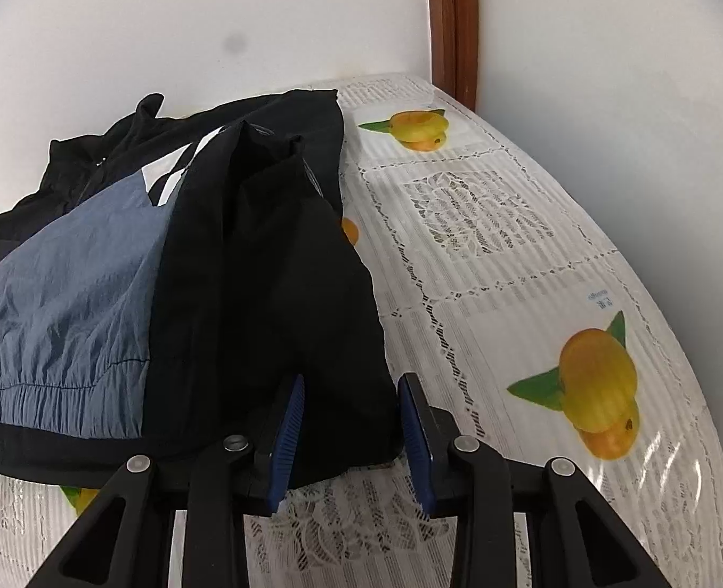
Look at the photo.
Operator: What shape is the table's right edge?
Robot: Curved and rounded
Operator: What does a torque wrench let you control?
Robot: How tightly a fastener is turned
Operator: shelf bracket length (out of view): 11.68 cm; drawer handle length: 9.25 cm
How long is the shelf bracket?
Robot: 11.68 cm
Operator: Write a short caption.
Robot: A robot gripper reaches toward a dark garment on a table with a fruit-patterned cover.
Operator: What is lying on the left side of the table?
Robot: It is a folded garment in black and blue-grey, which looks like a jacket.
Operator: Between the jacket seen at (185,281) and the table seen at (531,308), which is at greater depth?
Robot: table
